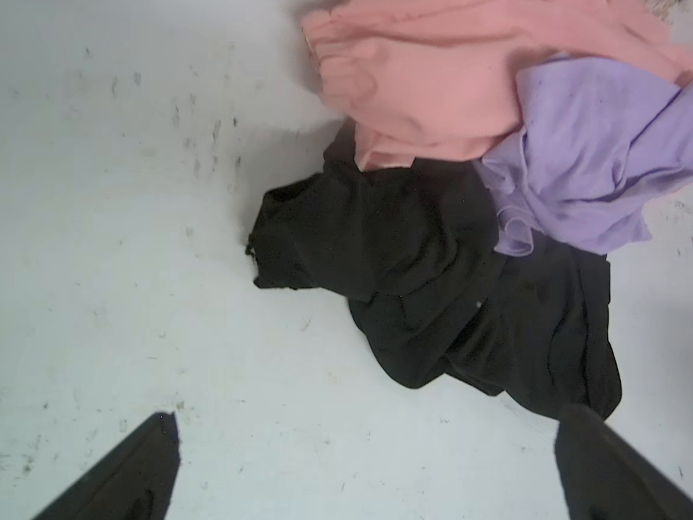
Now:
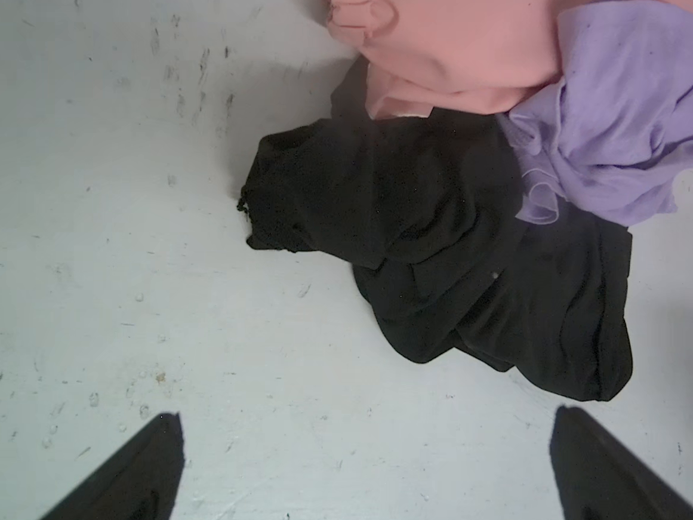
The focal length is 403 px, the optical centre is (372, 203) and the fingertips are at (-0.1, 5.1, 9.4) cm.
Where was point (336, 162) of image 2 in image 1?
[329, 209]
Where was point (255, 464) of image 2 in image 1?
[264, 486]
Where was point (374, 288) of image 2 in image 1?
[368, 319]
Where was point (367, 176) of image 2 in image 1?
[357, 220]
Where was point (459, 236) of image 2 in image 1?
[442, 269]
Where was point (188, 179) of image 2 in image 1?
[203, 230]
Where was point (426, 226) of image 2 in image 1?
[412, 262]
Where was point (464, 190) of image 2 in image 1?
[444, 228]
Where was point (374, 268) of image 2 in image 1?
[367, 301]
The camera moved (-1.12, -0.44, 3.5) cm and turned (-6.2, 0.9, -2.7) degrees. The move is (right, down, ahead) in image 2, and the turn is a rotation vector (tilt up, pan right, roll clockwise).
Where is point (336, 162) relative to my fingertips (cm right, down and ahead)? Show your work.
In image 1: (329, 209)
Lens distortion: small
With the camera's turn undone = (329, 209) rotated by (6.2, -0.9, 2.7) degrees = (323, 163)
Shift in x = 323 - 336 = -13 px
Pixels from centre = 323 - 372 = -49 px
Depth = (focal length * move right - pixels from centre * move ahead) / shift = (403 * (-1.12) - (-49) * 3.5) / (-13) = (-451.36 - (-171.5)) / (-13) = -279.86 / (-13) = 21.5 cm
Right of the camera ≈ -1.9 cm
Down from the camera ≈ -2.0 cm
Offset = (right, down, depth) - fingertips = (-1.9, -2.0, 21.5) - (-0.1, 5.1, 9.4) = (-1.8, -7.1, 12.1) cm
Between the fingers? no
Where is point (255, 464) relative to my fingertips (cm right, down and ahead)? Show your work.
In image 1: (264, 486)
Lens distortion: small
With the camera's turn undone = (264, 486) rotated by (6.2, -0.9, 2.7) degrees = (253, 421)
Shift in y = 421 - 464 = -43 px
Pixels from centre = 421 - 203 = 218 px
Depth = (focal length * move down - pixels from centre * move ahead) / shift = (403 * (-0.44) - 218 * 3.5) / (-43) = (-177.32 - 763) / (-43) = -940.32 / (-43) = 21.9 cm
Right of the camera ≈ -6.4 cm
Down from the camera ≈ 13.3 cm
Offset = (right, down, depth) - fingertips = (-6.4, 13.3, 21.9) - (-0.1, 5.1, 9.4) = (-6.3, 8.2, 12.5) cm
Between the fingers? no
